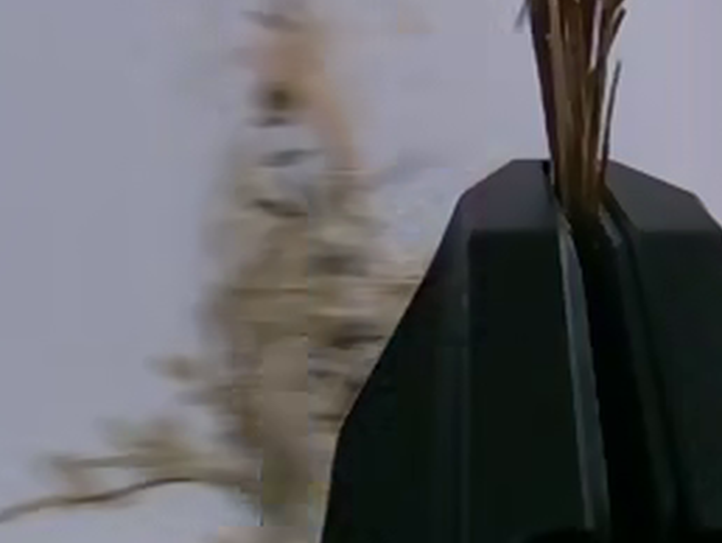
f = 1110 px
So how far away from us is the point at (479,256) in this picture?

Approximately 2.9 in

What is the distance between the camera and the point at (647,396)?

Approximately 2.6 in

Any idea how far the point at (479,256) is from the point at (566,362)?

Approximately 0.4 in

Say the depth of the point at (566,362).

Approximately 2.6 in

What's the depth to the point at (659,222)?

Approximately 3.0 in

how far is it the point at (521,362) to the point at (365,393)

Approximately 0.4 in

Find the distance between the point at (521,362) and the camera.

Approximately 2.6 in

Tell me the distance between the camera and the point at (365,393).

Approximately 2.8 in

